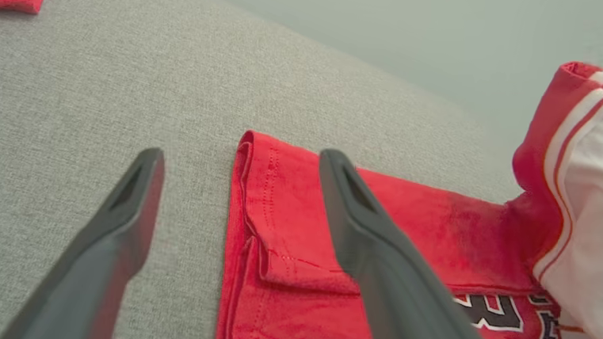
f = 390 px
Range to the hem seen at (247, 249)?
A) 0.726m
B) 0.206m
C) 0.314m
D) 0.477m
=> B)
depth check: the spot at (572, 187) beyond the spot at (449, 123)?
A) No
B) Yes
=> A)
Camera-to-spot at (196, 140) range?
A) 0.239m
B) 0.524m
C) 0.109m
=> A)
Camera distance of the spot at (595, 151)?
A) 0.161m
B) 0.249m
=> B)
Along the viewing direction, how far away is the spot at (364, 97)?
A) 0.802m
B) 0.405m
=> B)
